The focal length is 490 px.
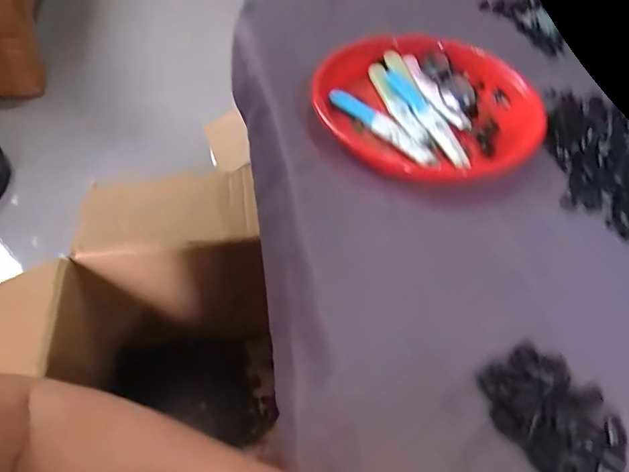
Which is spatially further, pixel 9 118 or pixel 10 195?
pixel 10 195

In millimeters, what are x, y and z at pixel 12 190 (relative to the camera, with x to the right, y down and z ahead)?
(-1039, -156, 1691)

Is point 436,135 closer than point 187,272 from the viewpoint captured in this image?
Yes

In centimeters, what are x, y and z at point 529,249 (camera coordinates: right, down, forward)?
(19.7, 1.3, 45.0)

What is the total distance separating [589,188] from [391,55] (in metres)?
0.284

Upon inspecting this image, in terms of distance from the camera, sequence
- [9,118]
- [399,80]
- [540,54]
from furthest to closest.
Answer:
[9,118], [540,54], [399,80]

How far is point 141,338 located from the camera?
0.824 m

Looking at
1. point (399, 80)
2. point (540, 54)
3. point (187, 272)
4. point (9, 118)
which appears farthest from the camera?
point (9, 118)

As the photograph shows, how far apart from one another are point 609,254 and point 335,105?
320 millimetres

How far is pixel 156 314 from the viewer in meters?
0.808

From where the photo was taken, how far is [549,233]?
466 mm

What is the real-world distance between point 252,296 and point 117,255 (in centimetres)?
23.0

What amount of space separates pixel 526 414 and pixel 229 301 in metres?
0.562

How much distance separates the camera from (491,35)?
720mm

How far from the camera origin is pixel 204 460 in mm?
285

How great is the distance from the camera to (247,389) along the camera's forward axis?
874 millimetres

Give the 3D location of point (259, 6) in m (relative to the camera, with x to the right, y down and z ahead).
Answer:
(-0.083, -0.344, 0.735)

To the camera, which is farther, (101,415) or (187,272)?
(187,272)

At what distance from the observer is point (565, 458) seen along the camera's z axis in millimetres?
329

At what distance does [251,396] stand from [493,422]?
23.65 inches

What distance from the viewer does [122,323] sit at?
2.616 ft

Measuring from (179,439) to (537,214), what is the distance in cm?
38.1

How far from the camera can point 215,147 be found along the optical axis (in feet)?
3.306
